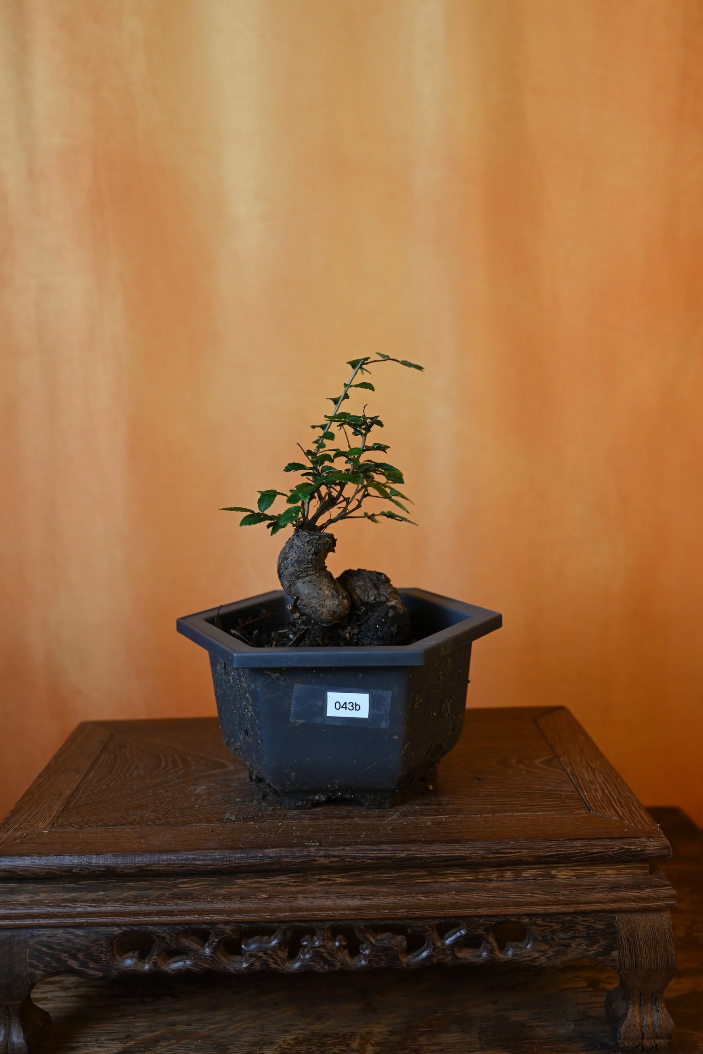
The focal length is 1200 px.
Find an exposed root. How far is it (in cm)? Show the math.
Pixel: (312, 578)
Edge pixels: (294, 530), (331, 625)
Apparent size = sqrt((331 - 294)^2 + (625 - 530)^2) = 102 px
Real size ≈ 4.9 cm
Depth = focal length * real size / apparent size = 1200 * 4.9 / 102 = 57.6 cm
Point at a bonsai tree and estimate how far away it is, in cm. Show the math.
Pixel: (327, 505)
Edge pixels: (331, 642), (352, 360)
Apparent size = sqrt((352 - 331)^2 + (642 - 360)^2) = 283 px
Real size ≈ 13.7 cm
Depth = focal length * real size / apparent size = 1200 * 13.7 / 283 = 58.1 cm
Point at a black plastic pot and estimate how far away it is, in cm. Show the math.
Pixel: (340, 700)
Edge pixels: (217, 706), (464, 693)
Apparent size = sqrt((464 - 217)^2 + (706 - 693)^2) = 247 px
Real size ≈ 11.3 cm
Depth = focal length * real size / apparent size = 1200 * 11.3 / 247 = 54.9 cm
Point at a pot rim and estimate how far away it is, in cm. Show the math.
Pixel: (347, 654)
Edge pixels: (179, 631), (498, 628)
Apparent size = sqrt((498 - 179)^2 + (631 - 628)^2) = 319 px
Real size ≈ 14.4 cm
Depth = focal length * real size / apparent size = 1200 * 14.4 / 319 = 54.2 cm
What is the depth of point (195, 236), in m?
0.759
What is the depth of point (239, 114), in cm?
75.0
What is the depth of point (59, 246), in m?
0.758
